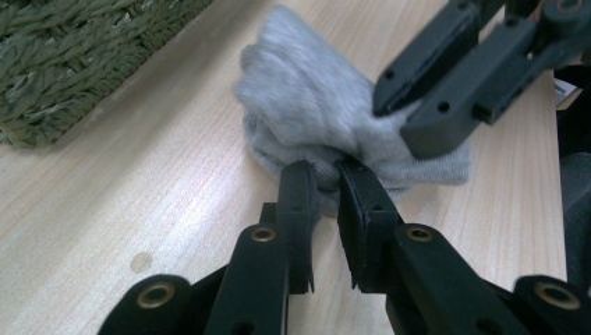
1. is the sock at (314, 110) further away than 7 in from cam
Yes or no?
No
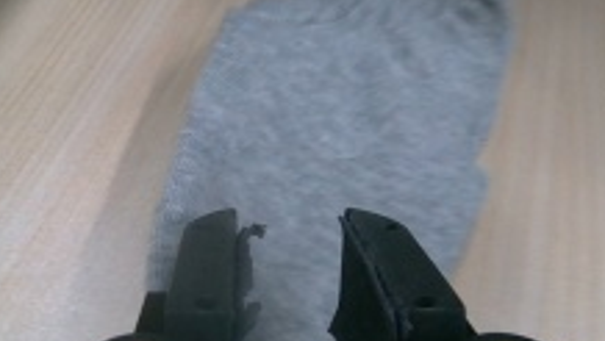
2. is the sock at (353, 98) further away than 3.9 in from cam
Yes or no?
Yes
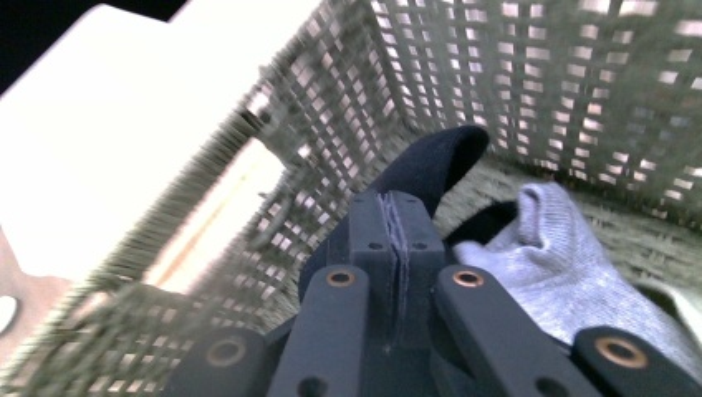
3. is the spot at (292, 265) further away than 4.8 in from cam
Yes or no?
Yes
